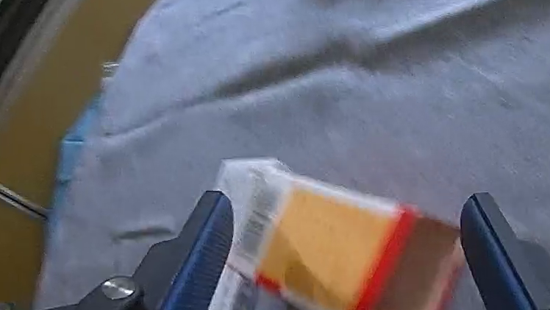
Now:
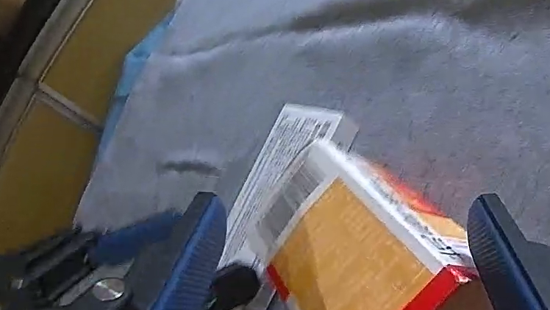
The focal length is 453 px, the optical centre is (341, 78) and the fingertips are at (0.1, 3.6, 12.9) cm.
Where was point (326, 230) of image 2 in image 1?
[296, 226]
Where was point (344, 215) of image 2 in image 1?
[307, 210]
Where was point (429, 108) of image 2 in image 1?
[348, 142]
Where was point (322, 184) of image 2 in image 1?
[282, 196]
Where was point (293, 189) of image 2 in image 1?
[258, 209]
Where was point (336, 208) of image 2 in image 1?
[299, 208]
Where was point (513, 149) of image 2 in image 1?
[422, 159]
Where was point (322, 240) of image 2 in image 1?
[296, 234]
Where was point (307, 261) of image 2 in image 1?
[290, 254]
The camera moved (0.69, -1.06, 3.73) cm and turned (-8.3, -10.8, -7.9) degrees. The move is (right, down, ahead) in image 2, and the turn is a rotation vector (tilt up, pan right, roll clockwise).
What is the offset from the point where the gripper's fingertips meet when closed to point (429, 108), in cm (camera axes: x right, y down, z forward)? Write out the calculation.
Match in image 1: (348, 142)
Lens distortion: small
Without the rotation = (348, 142) rotated by (8.3, 10.8, 7.9) degrees = (430, 83)
Parallax in y = 83 − 108 = -25 px
Pixels from centre = 83 − 78 = 5 px
Depth = (focal length × move down − pixels from centre × move ahead) ÷ parallax = (453 × (-1.06) − 5 × 3.73) ÷ (-25) = (-480.18 − 18.65) ÷ (-25) = -498.83 ÷ (-25) = 20.0 cm
Right of the camera = (x − centre x) × depth ÷ focal length = (429 − 341) × 20.0 ÷ 453 = 3.9 cm
Down from the camera = (y − centre y) × depth ÷ focal length = (108 − 78) × 20.0 ÷ 453 = 1.3 cm
Offset = (right, down, depth) − fingertips = (3.9, 1.3, 20.0) − (0.1, 3.6, 12.9) = (3.8, -2.3, 7.1) cm
Is that point where the fingertips would close? no
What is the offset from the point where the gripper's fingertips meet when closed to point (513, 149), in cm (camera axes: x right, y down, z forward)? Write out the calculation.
Match in image 1: (422, 159)
Lens distortion: large, but it has little effect on this depth
Without the rotation = (422, 159) rotated by (8.3, 10.8, 7.9) degrees = (504, 112)
Parallax in y = 112 − 149 = -37 px
Pixels from centre = 112 − 78 = 34 px
Depth = (focal length × move down − pixels from centre × move ahead) ÷ parallax = (453 × (-1.06) − 34 × 3.73) ÷ (-37) = (-480.18 − 126.82) ÷ (-37) = -607 ÷ (-37) = 16.4 cm
Right of the camera ≈ 6.6 cm
Down from the camera ≈ 2.7 cm
Offset = (right, down, depth) − fingertips = (6.6, 2.7, 16.4) − (0.1, 3.6, 12.9) = (6.5, -0.9, 3.5) cm
Is that point where the fingertips would close? no
